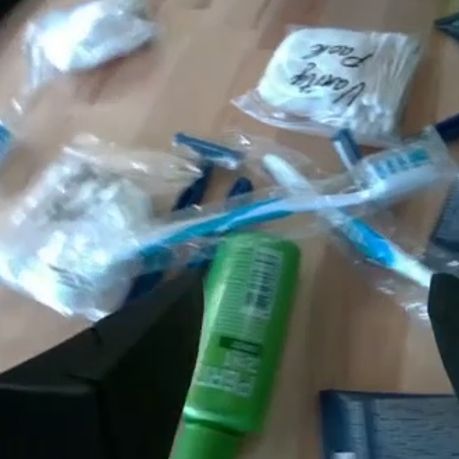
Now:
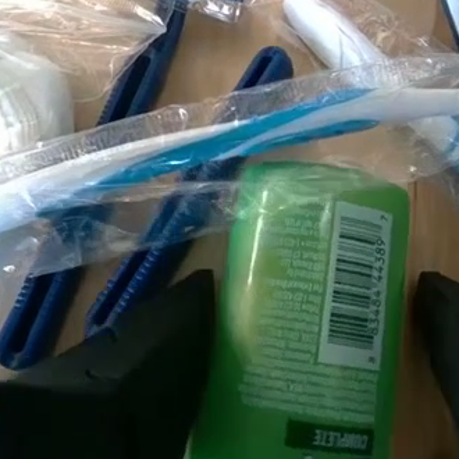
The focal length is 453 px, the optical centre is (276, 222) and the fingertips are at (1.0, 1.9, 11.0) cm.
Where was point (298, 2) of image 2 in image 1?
[268, 158]
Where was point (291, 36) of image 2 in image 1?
[264, 174]
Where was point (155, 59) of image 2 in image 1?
[196, 188]
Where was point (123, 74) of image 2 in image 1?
[180, 195]
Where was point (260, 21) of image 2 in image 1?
[249, 169]
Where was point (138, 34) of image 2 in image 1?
[189, 177]
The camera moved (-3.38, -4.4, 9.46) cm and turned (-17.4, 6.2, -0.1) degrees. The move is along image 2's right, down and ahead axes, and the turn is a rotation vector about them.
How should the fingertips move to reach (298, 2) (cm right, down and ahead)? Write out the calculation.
Match in image 1: (268, 158)
Lens distortion: small
With the camera's turn undone = (268, 158) rotated by (17.4, -6.2, 0.1) degrees = (215, 5)
Shift in x = 215 - 298 = -83 px
Pixels from centre = 215 - 276 = -61 px
Depth = (focal length * move right - pixels from centre * move ahead) / shift = (453 * (-3.38) - (-61) * 9.46) / (-83) = (-1531.14 - (-577.06)) / (-83) = -954.08 / (-83) = 11.5 cm
Right of the camera = (x - centre x) * depth / focal length = (298 - 276) * 11.5 / 453 = 0.6 cm
Down from the camera = (y - centre y) * depth / focal length = (2 - 222) * 11.5 / 453 = -5.6 cm
From the fingertips = (right, down, depth) - fingertips = (0.6, -5.6, 11.5) - (1.0, 1.9, 11.0) = (-0.4, -7.5, 0.5) cm
If I closed now, would that point be between the fingertips? no
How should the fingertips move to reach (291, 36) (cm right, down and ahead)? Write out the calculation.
Match in image 1: (264, 174)
Lens distortion: small
With the camera's turn undone = (264, 174) rotated by (17.4, -6.2, 0.1) degrees = (211, 24)
Shift in x = 211 - 291 = -80 px
Pixels from centre = 211 - 276 = -65 px
Depth = (focal length * move right - pixels from centre * move ahead) / shift = (453 * (-3.38) - (-65) * 9.46) / (-80) = (-1531.14 - (-614.9)) / (-80) = -916.24 / (-80) = 11.5 cm
Right of the camera = (x - centre x) * depth / focal length = (291 - 276) * 11.5 / 453 = 0.4 cm
Down from the camera = (y - centre y) * depth / focal length = (36 - 222) * 11.5 / 453 = -4.7 cm
From the fingertips = (right, down, depth) - fingertips = (0.4, -4.7, 11.5) - (1.0, 1.9, 11.0) = (-0.6, -6.6, 0.5) cm
If I closed now, would that point be between the fingertips? no
